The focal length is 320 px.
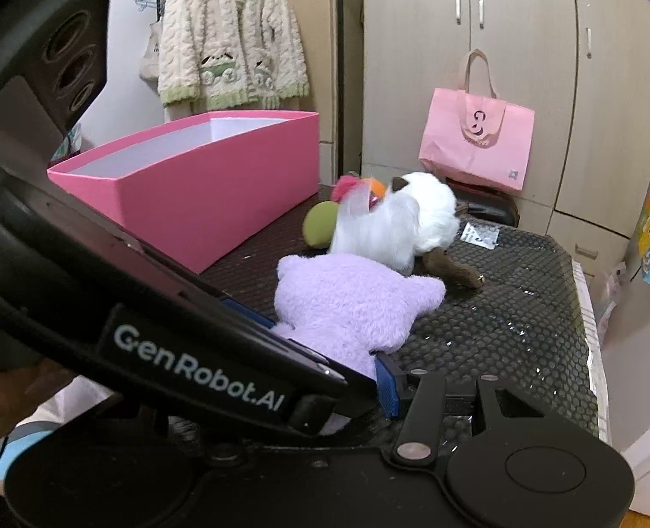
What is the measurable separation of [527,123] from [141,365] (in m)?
0.985

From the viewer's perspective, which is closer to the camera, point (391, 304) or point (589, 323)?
point (391, 304)

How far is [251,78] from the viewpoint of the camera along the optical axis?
949 mm

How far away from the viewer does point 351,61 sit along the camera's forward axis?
0.992 metres

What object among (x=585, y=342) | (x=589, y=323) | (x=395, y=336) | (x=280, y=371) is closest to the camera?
(x=280, y=371)

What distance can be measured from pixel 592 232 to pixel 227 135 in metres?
1.117

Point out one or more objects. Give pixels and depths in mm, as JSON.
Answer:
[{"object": "pink bag", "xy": [476, 147], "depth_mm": 792}, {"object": "pink box", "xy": [202, 177], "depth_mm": 244}]

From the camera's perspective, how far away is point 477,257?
0.298m

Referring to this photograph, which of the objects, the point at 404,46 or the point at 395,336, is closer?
the point at 395,336

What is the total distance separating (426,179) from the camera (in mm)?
286

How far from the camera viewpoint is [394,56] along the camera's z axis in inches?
34.39

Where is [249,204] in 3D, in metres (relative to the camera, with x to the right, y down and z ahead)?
(-0.074, -0.059, 0.310)

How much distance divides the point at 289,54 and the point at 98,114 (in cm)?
88.7

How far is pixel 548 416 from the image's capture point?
5.9cm

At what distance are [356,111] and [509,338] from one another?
106.7 cm

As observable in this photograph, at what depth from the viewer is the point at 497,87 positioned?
0.773m

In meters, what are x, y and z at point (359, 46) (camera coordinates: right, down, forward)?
(0.139, -0.851, 1.044)

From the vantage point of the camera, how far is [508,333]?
21.4 centimetres
